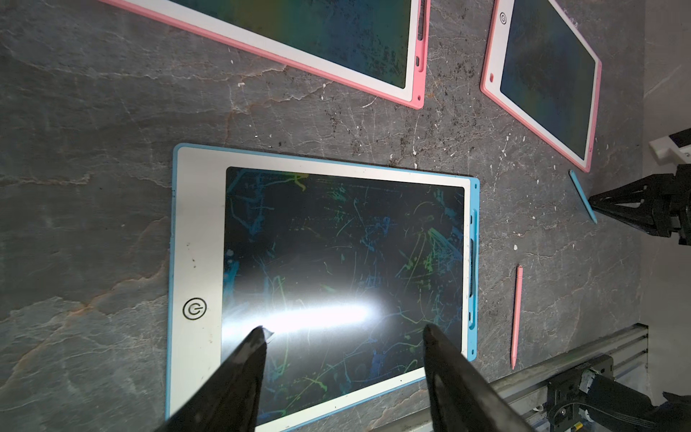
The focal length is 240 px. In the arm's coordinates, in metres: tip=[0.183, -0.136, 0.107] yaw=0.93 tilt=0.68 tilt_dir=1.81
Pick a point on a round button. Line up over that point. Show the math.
Round button: at (195, 305)
Where the gripper would land: (286, 287)
Offset right in the image: about -0.057 m
Offset up in the image: about -0.004 m
Image right, in the arm's axes = (cos(yaw), sin(yaw)) = (cos(0.93), sin(0.93)) = (0.598, 0.802)
Image up, in the arm's axes = (-sin(yaw), cos(yaw)) = (-0.802, 0.598)
Move = offset right * image right + offset up * image up = -0.057 * (0.598, 0.802) + (-0.004) * (-0.802, 0.598) = (-0.031, -0.048) m
New position = tip + move = (0.183, -0.136) + (-0.031, -0.048) = (0.152, -0.184) m
Length of the move = sqrt((-0.031)^2 + (-0.048)^2) = 0.057 m
Lined up before moving (within 0.02 m)? 0.057 >= 0.02, so no
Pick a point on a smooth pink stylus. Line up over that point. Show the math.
Smooth pink stylus: at (519, 270)
Where the gripper would land: (286, 287)
Offset right in the image: about 0.294 m
Offset up in the image: about -0.016 m, after correcting for the viewing angle (in raw pixels, the point is above the landing spot)
Image right, in the arm's axes = (cos(yaw), sin(yaw)) = (cos(0.93), sin(0.93)) = (0.598, 0.802)
Image up, in the arm's axes = (-sin(yaw), cos(yaw)) = (-0.802, 0.598)
Move = offset right * image right + offset up * image up = 0.294 * (0.598, 0.802) + (-0.016) * (-0.802, 0.598) = (0.189, 0.226) m
New position = tip + move = (0.183, -0.136) + (0.189, 0.226) = (0.372, 0.090) m
Length of the move = sqrt(0.189^2 + 0.226^2) = 0.295 m
Lined up before moving (within 0.02 m)? 0.295 >= 0.02, so no
